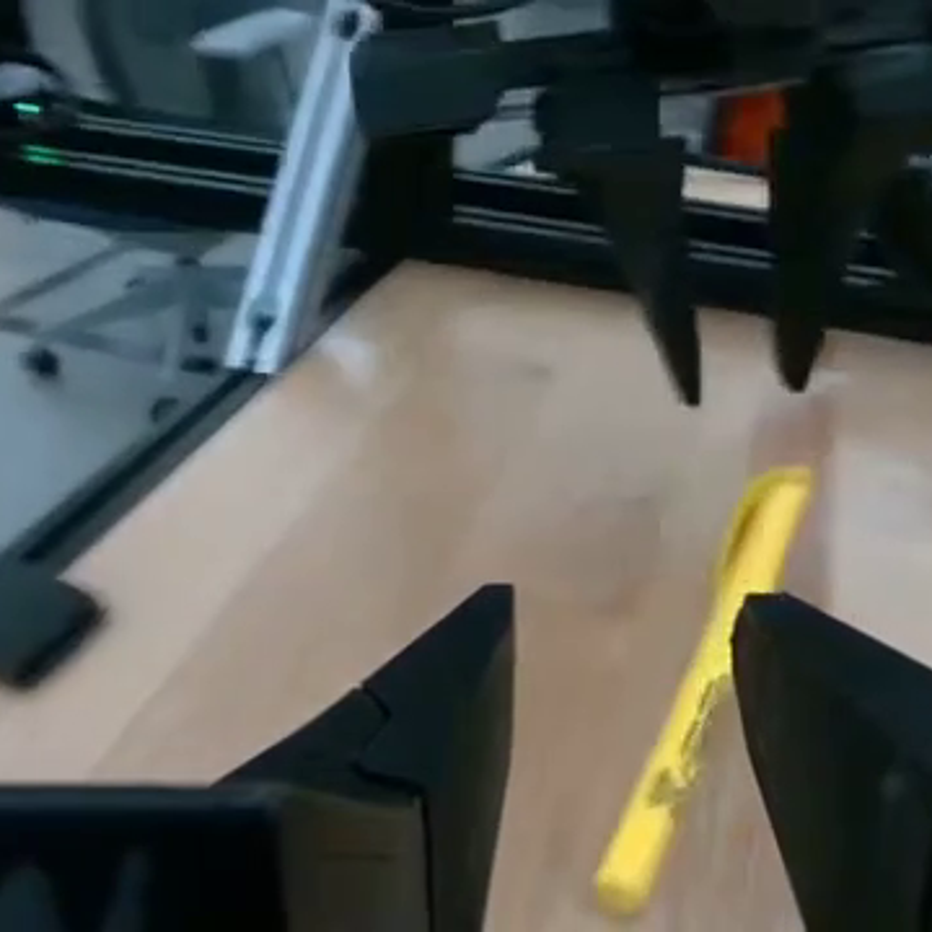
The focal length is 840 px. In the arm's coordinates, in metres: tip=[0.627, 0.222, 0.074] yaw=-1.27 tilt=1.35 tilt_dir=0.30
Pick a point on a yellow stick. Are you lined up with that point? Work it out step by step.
Yellow stick: at (705, 687)
Where the gripper would land if it went straight down: (594, 893)
Error right in the picture ≈ 0.027 m
Error up in the picture ≈ 0.046 m
Picture right, in the arm's axes = (cos(yaw), sin(yaw)) = (cos(-1.27), sin(-1.27)) = (0.296, -0.955)
Picture up, in the arm's axes = (-sin(yaw), cos(yaw)) = (0.955, 0.296)
Move = error right × picture right + error up × picture up = 0.027 × (0.296, -0.955) + 0.046 × (0.955, 0.296) = (0.052, -0.012) m
Target = tip + move = (0.627, 0.222) + (0.052, -0.012) = (0.679, 0.210) m
Length of the move = √(0.052² + (-0.012)²) = 0.053 m
Lined up (within 0.02 m)? 0.053 ≥ 0.02, so no
